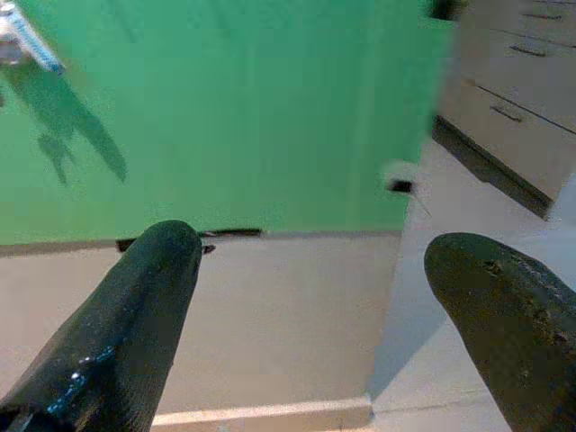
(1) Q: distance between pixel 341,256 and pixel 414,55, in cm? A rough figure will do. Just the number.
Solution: 25
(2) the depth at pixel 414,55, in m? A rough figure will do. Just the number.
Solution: 0.34
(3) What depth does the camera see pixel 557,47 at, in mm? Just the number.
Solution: 1098
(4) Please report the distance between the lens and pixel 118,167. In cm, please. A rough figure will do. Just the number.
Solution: 39
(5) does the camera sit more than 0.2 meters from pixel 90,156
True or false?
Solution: True.
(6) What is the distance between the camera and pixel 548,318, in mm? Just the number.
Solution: 64
